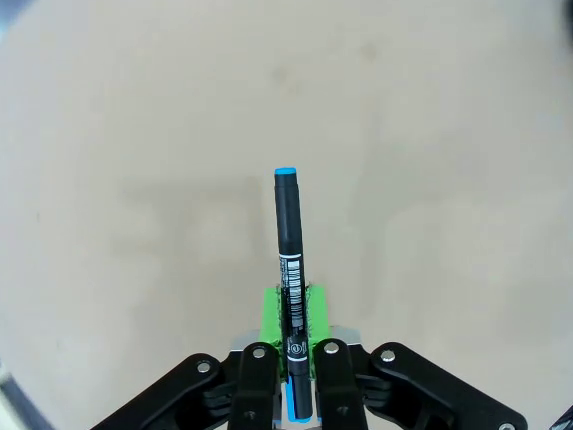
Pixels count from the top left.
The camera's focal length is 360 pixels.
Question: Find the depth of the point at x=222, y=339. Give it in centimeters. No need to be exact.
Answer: 23 centimeters.

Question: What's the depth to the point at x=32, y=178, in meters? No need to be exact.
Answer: 0.22 meters.

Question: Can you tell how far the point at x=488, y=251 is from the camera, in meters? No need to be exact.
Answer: 0.23 meters.

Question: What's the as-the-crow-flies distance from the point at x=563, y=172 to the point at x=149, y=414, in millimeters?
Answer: 313 millimeters.

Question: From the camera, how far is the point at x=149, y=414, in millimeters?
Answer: 79 millimeters.

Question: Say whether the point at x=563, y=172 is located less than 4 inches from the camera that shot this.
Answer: Nope.

